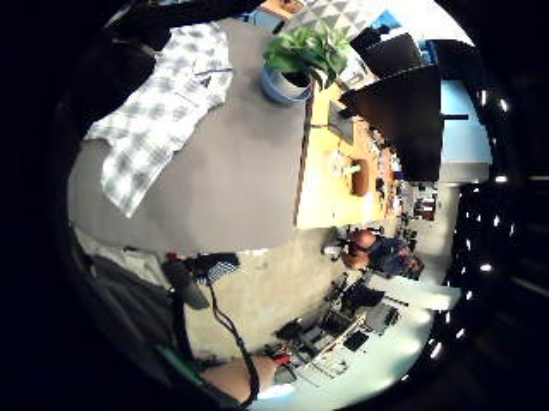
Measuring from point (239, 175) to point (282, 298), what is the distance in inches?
89.57

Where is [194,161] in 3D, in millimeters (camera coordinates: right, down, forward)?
(-173, -54, 248)

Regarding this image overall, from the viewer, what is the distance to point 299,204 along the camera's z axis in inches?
18.72

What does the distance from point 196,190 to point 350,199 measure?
706 mm

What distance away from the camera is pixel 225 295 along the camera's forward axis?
125.4cm

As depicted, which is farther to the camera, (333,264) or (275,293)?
(333,264)

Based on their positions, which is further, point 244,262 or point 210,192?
point 244,262

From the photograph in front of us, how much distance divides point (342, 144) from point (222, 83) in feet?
1.929

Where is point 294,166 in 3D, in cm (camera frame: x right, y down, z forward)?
(4.9, -5.9, 37.7)

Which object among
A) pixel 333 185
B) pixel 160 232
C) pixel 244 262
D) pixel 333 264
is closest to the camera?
pixel 160 232

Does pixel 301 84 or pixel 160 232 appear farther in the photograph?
pixel 301 84

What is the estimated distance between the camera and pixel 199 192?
0.839ft

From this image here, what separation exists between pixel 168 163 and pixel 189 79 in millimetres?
199

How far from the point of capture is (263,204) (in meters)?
0.332

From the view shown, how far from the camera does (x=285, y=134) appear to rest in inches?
14.11

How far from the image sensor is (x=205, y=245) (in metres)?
0.261

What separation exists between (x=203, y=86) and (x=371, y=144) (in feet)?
3.458

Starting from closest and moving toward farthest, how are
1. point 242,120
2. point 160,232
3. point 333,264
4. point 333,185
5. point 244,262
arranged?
point 160,232, point 242,120, point 333,185, point 244,262, point 333,264

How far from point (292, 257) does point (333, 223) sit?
1.426 meters

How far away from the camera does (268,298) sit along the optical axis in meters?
1.563

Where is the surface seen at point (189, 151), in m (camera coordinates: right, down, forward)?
(-0.184, -0.075, 0.242)

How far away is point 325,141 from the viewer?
0.540 meters

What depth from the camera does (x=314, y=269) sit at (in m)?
2.011
